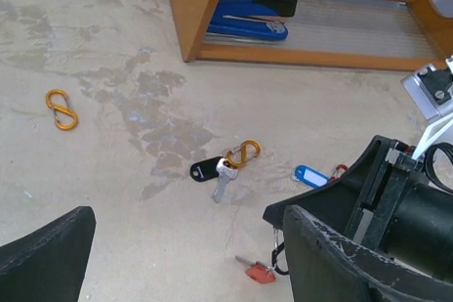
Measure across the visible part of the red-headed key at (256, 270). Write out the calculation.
True size ≈ 4.4 cm
Edges: (235, 258), (274, 281)
Size in the image = sqrt((274 - 235)^2 + (281 - 258)^2) = 45 px
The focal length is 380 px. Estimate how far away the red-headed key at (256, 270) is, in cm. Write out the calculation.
Distance from the camera = focal length * true size / size in the image = 380 * 4.4 / 45 = 37.2 cm
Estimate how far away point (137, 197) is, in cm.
38.4
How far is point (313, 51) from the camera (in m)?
0.548
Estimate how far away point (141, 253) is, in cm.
35.8
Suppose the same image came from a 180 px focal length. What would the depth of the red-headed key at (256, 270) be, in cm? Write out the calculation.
Distance from the camera = focal length * true size / size in the image = 180 * 4.4 / 45 = 17.6 cm
